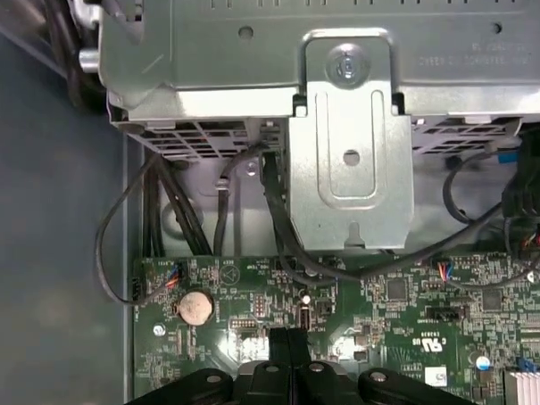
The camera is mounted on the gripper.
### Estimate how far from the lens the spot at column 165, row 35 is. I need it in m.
Roughly 0.138 meters.

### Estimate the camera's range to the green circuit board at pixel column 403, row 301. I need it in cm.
I'd estimate 21.6 centimeters.

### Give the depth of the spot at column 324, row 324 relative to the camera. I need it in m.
Depth: 0.215 meters.

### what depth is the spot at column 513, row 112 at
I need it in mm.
Somewhere near 143 millimeters.

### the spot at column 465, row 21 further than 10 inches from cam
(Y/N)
N.

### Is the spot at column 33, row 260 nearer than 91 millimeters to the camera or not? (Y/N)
N.

